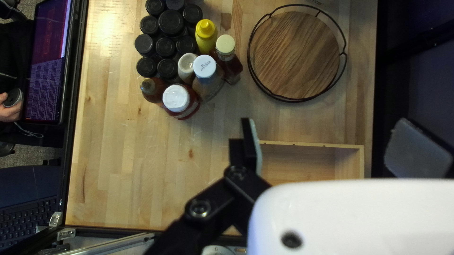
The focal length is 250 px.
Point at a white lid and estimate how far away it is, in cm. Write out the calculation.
Pixel: (175, 96)
Edges: (166, 88), (186, 108)
Span in the image = √((186 - 166)² + (108 - 88)²) = 28 px
True span ≈ 5.5 cm
Distance from the camera = focal length × true span / span in the image = 250 × 5.5 / 28 = 49.1 cm
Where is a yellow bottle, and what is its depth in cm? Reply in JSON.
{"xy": [205, 27], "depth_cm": 50.0}
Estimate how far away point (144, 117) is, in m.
0.644
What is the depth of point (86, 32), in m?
0.659
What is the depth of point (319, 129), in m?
0.638
